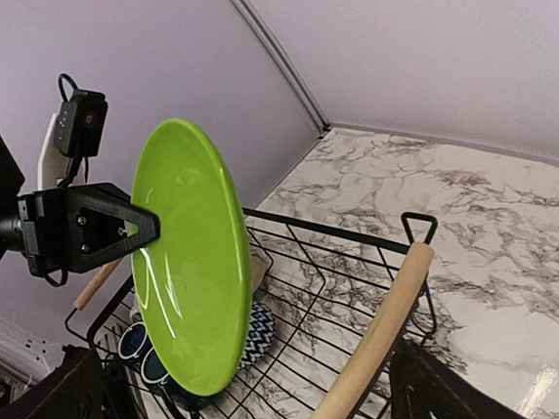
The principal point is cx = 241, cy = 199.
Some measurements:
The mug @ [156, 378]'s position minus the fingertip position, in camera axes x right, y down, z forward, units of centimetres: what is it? (-11.0, 18.0, 29.4)
